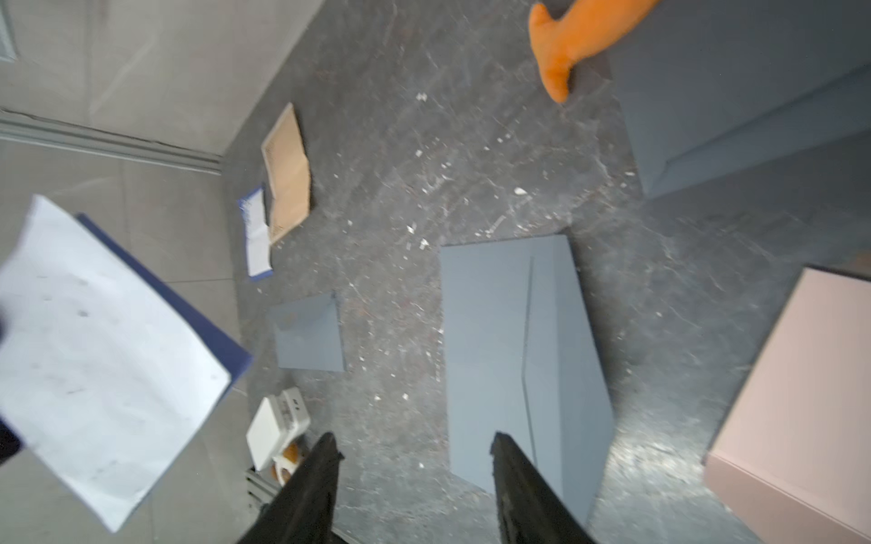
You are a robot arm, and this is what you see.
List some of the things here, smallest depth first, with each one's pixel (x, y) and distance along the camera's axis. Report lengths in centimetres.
orange plush toy: [589, 27], 19.3 cm
gray box: [522, 362], 25.9 cm
white plastic object: [280, 419], 48.0 cm
gray box: [306, 333], 49.3 cm
brown cardboard box: [286, 162], 50.7 cm

